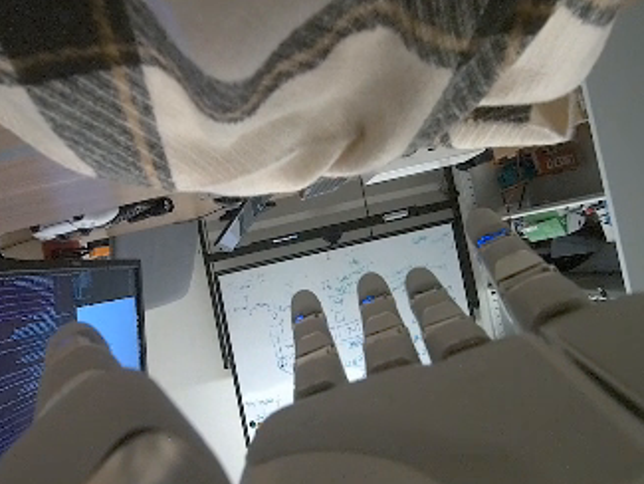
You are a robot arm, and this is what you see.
Prompt: Point to the scarf, then give the depth in centimeters.
Response: [288, 12], 9 cm

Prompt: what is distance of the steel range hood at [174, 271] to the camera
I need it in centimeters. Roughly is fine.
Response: not in the image

